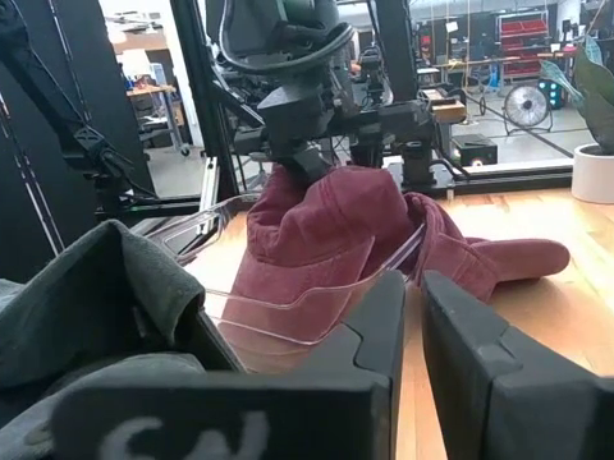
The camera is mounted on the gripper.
For the fingers to line up with the maroon cap at column 344, row 230, the hand should shift 3 centimetres left.
